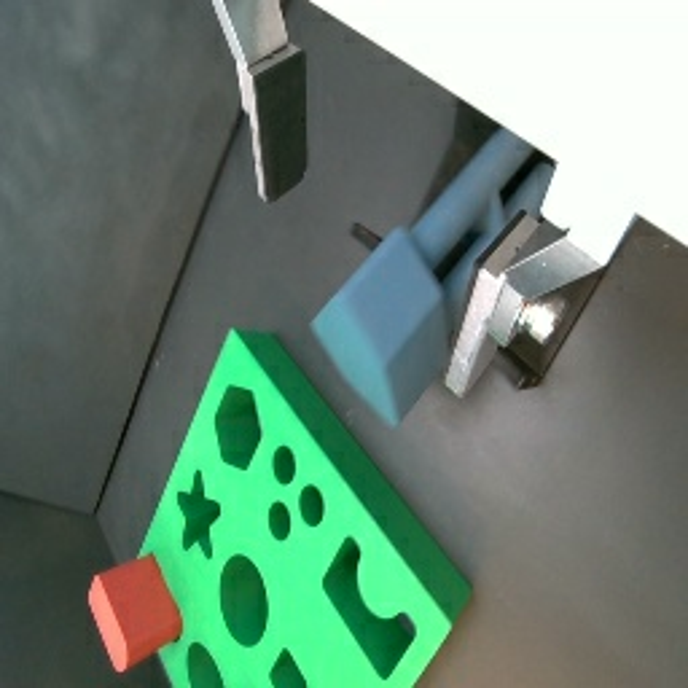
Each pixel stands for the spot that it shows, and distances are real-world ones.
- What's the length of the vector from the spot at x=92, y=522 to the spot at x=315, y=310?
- 37.9cm.
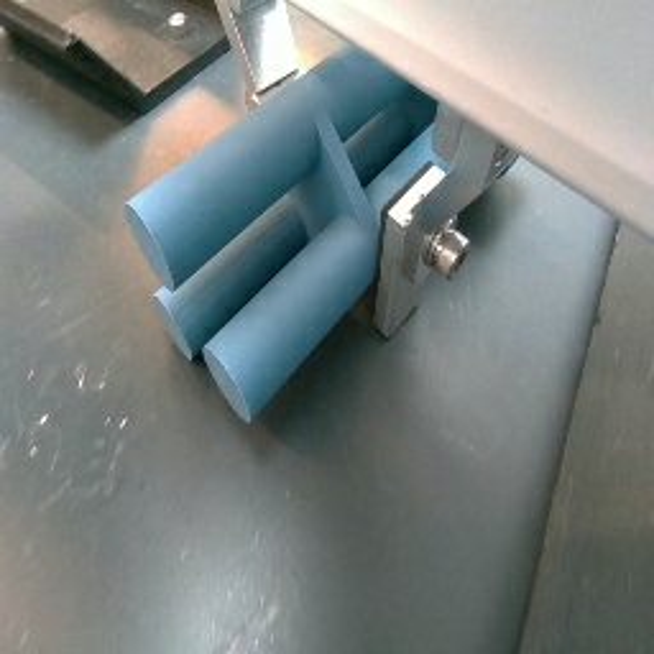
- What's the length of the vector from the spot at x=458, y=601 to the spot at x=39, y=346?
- 13.9cm.
